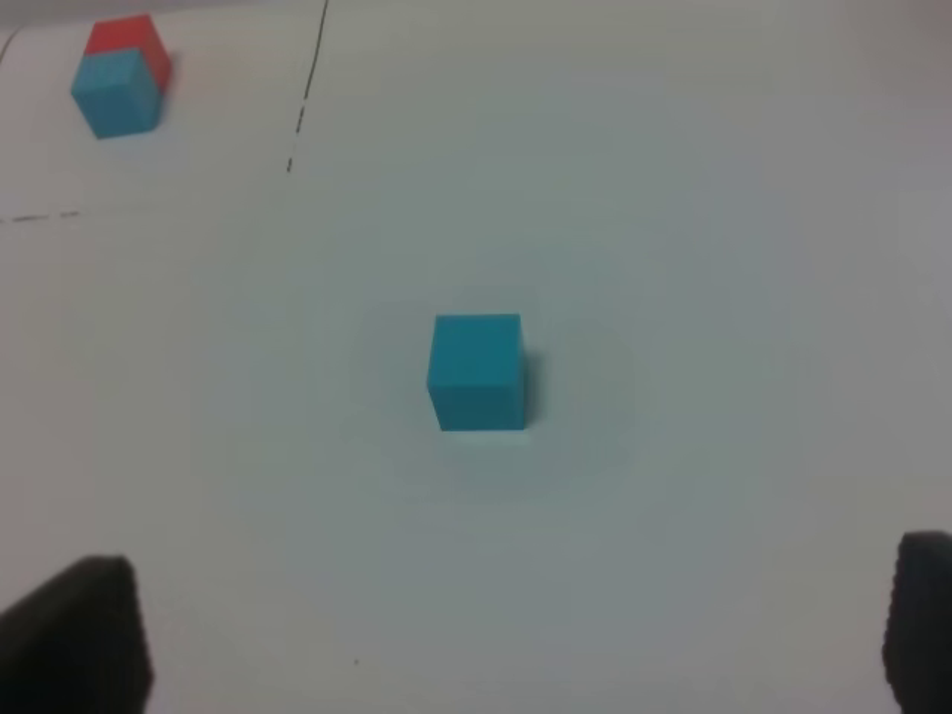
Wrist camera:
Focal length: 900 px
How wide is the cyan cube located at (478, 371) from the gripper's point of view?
1.7 in
